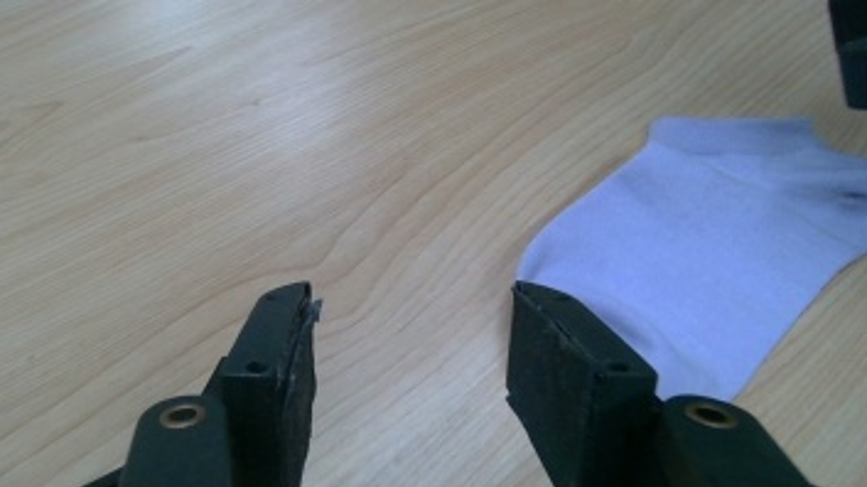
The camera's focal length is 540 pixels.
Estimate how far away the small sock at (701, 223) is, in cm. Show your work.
Real size ≈ 8.1 cm
Endpoints: (632, 159), (797, 313)
Size in pixels = √((797 − 632)² + (313 − 159)²) = 226 px
Distance = focal length × real size / size in pixels = 540 × 8.1 / 226 = 19.4 cm
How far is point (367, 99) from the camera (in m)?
0.254
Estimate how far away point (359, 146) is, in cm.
23.6
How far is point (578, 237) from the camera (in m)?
0.197
